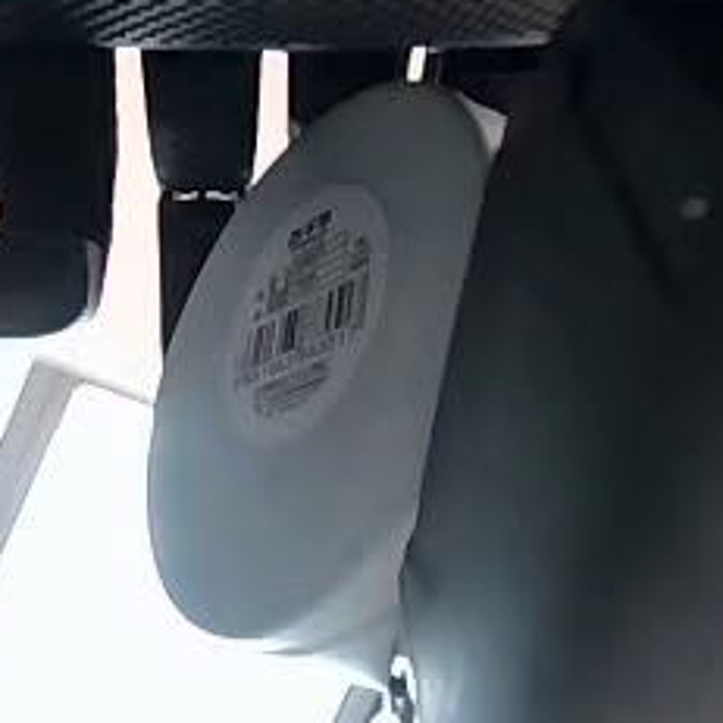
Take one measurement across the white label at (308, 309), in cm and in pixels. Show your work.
Real span ~ 2.7 cm
Endpoints: (265, 442), (349, 189)
Span in pixels = sqrt((349 - 265)**2 + (442 - 189)**2) = 267 px
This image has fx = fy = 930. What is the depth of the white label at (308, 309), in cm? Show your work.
Distance from the camera = focal length * real span / span in pixels = 930 * 2.7 / 267 = 9.4 cm
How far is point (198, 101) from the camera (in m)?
0.15
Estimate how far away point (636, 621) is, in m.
0.05
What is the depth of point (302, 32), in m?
0.10
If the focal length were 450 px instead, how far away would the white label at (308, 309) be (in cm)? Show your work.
Distance from the camera = focal length * real span / span in pixels = 450 * 2.7 / 267 = 4.6 cm
